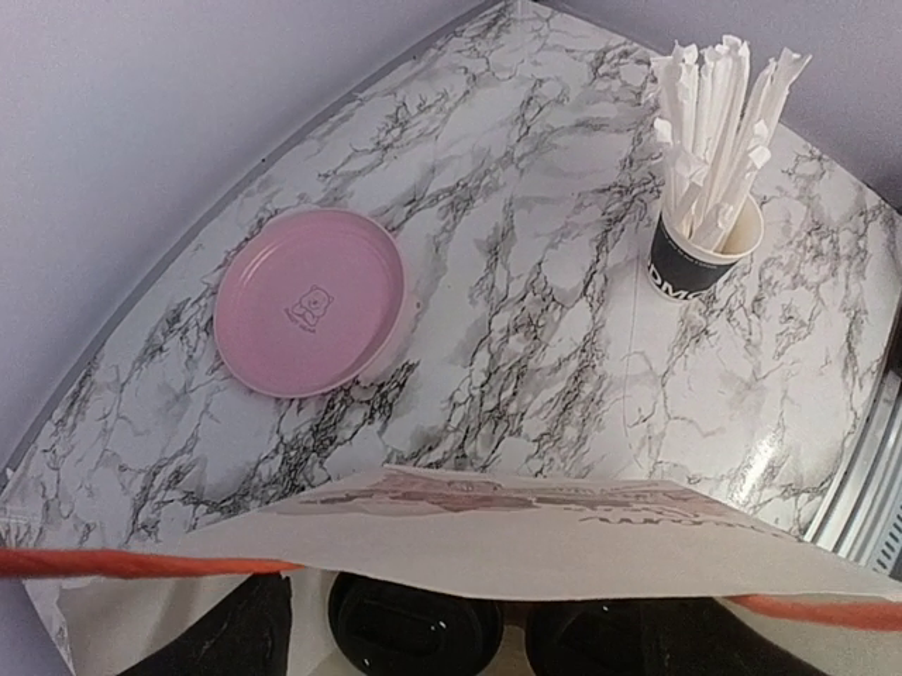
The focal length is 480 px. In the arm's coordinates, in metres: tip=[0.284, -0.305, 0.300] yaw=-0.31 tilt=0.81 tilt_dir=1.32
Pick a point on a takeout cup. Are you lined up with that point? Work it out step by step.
Takeout cup: at (684, 268)
Where the gripper would land if lowered vertically: (490, 544)
Gap right in the picture ~ 0.167 m
Gap up in the picture ~ 0.204 m
Picture right, in the arm's axes = (cos(yaw), sin(yaw)) = (cos(-0.31), sin(-0.31)) = (0.952, -0.305)
Picture up, in the arm's axes = (-sin(yaw), cos(yaw)) = (0.305, 0.952)
Move = gap right * picture right + gap up * picture up = 0.167 * (0.952, -0.305) + 0.204 * (0.305, 0.952) = (0.221, 0.143) m
New position = tip + move = (0.284, -0.305) + (0.221, 0.143) = (0.505, -0.162) m
Length of the move = sqrt(0.221**2 + 0.143**2) = 0.263 m
Lined up (within 0.02 m)? 0.263 >= 0.02, so no
